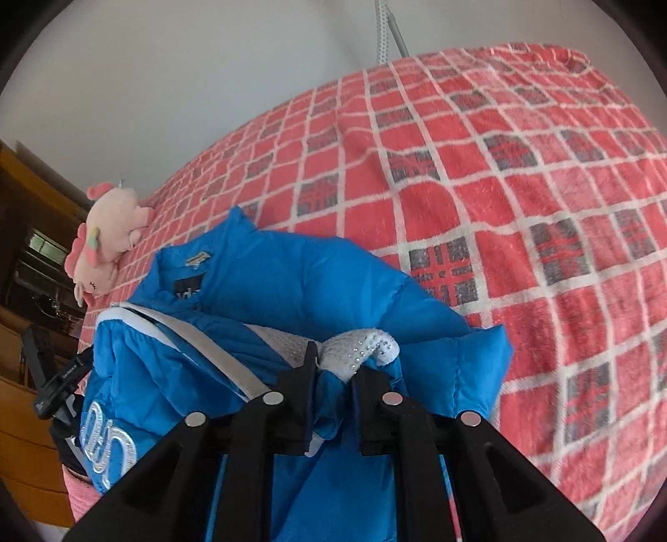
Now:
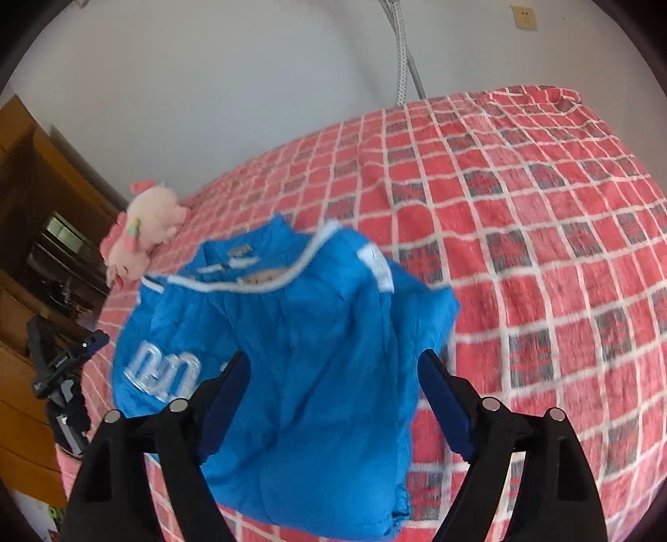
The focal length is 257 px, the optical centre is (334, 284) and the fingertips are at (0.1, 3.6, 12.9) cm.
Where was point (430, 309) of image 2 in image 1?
[474, 368]
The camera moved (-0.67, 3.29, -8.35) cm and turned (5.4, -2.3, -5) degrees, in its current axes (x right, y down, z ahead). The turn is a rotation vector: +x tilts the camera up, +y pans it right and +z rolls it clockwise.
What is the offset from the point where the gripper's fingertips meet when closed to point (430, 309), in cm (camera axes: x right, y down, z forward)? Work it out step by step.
Same point in image 1: (474, 368)
Lens distortion: too large to triangulate
Depth by eye: about 16.4 cm
Right of the camera: about 6.5 cm
Down from the camera: about 1.8 cm
Offset = (right, down, depth) - fingertips = (6.5, 1.8, 16.4) - (0.1, 3.6, 12.9) = (6.4, -1.8, 3.5) cm
Is that point where the fingertips would close? no
